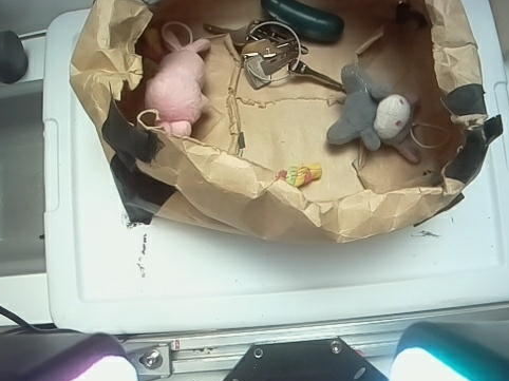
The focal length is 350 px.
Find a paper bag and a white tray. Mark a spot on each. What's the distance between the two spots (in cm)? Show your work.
Paper bag: pixel (408, 34), depth: about 29.0 cm
White tray: pixel (161, 277), depth: about 29.9 cm
Gap across the image: about 29.9 cm
Depth gap = 29.9 - 29.0 = 0.9 cm
Distance = sqrt(gap across the image^2 + depth gap^2) = sqrt(29.9^2 + 0.9^2) = 29.9 cm
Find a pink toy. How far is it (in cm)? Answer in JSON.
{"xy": [175, 89], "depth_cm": 25.4}
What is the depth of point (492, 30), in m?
0.306
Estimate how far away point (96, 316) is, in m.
0.298
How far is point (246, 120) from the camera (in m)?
0.303
